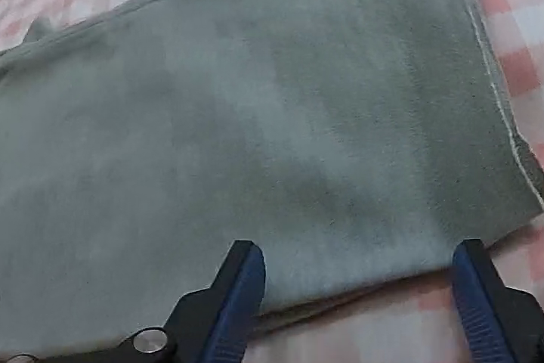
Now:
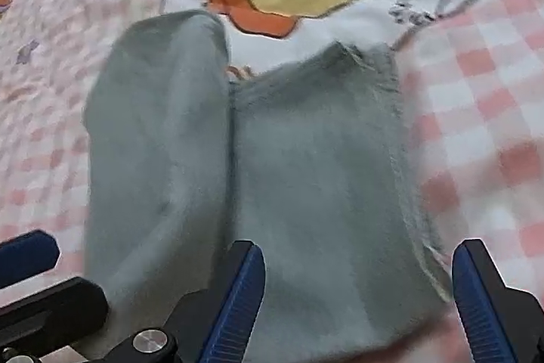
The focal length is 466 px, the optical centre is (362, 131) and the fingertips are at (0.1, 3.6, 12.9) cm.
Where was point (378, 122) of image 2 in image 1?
out of view
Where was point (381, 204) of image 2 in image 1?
[454, 80]
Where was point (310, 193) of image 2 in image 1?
[356, 67]
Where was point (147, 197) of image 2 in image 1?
[144, 82]
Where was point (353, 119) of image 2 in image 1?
out of view
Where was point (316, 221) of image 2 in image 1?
[365, 102]
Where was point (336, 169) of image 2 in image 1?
[391, 38]
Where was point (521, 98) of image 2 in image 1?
out of view
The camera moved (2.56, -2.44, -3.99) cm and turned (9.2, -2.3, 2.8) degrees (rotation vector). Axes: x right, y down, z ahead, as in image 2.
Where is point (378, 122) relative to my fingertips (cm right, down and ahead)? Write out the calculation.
Match in image 1: out of view, so can't triangulate
Estimated depth: about 19.6 cm
Right of the camera = (x - centre x) * depth / focal length = (378 - 362) * 19.6 / 466 = 0.7 cm
Down from the camera = (y - centre y) * depth / focal length = (122 - 131) * 19.6 / 466 = -0.4 cm
Offset = (right, down, depth) - fingertips = (0.7, -0.4, 19.6) - (0.1, 3.6, 12.9) = (0.6, -4.0, 6.7) cm
Between the fingers? no
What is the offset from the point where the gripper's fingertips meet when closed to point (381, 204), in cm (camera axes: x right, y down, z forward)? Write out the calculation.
Match in image 1: (454, 80)
Lens distortion: small
With the camera's turn undone = (454, 80) rotated by (-9.2, 2.3, -2.8) degrees = (472, 150)
Shift in x = 472 - 381 = 91 px
Pixels from centre = 472 - 362 = 110 px
Depth = (focal length * move right - pixels from centre * move ahead) / shift = (466 * 2.56 - 110 * (-3.99)) / 91 = (1192.96 - (-438.9)) / 91 = 1631.86 / 91 = 17.9 cm
Right of the camera = (x - centre x) * depth / focal length = (381 - 362) * 17.9 / 466 = 0.7 cm
Down from the camera = (y - centre y) * depth / focal length = (204 - 131) * 17.9 / 466 = 2.8 cm
Offset = (right, down, depth) - fingertips = (0.7, 2.8, 17.9) - (0.1, 3.6, 12.9) = (0.6, -0.8, 5.0) cm
Between the fingers? no
